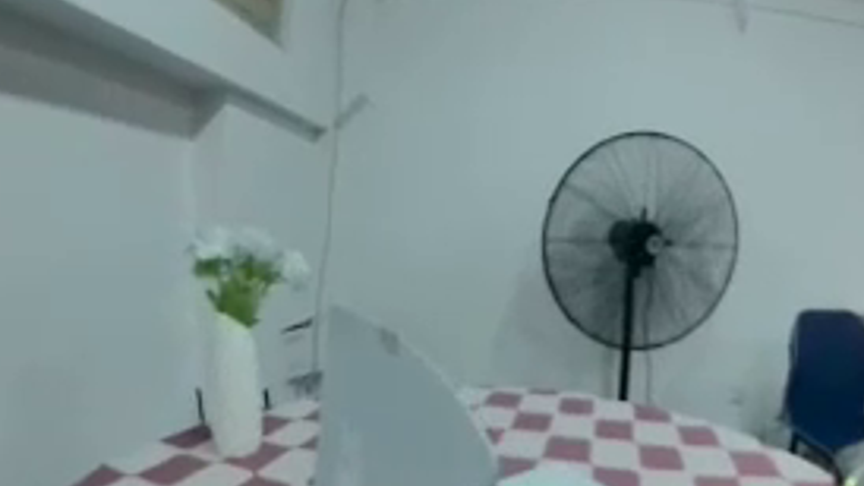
Measure the width of the black pedestal fan from the image.
0.7 m
Where along the depth axis is the black pedestal fan, counting from the camera?
1.6 m
